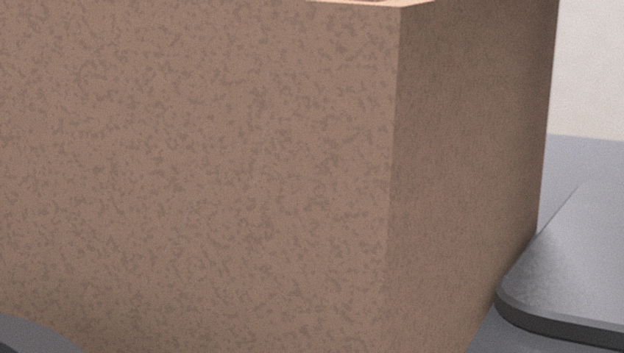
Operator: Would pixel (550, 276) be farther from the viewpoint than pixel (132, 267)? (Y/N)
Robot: Y
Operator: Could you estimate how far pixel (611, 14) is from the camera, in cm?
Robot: Approximately 349.0 centimeters
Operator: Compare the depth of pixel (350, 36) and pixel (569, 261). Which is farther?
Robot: Pixel (569, 261)
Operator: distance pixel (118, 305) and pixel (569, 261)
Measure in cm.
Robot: Approximately 21.2 centimeters
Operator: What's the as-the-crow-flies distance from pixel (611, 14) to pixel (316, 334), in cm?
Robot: Approximately 347.6 centimeters
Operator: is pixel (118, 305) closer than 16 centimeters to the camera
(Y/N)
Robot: N
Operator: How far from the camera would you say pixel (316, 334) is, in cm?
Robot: Approximately 23.3 centimeters
